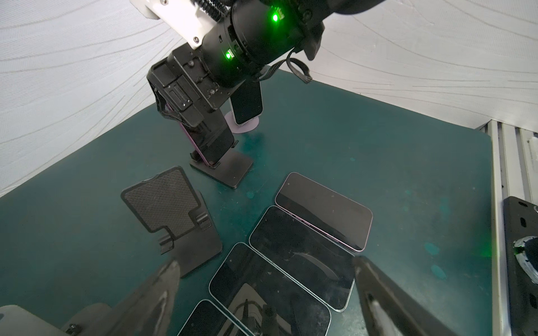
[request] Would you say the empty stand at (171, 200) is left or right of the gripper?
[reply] left
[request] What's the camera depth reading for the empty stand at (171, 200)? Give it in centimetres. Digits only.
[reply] 23.3
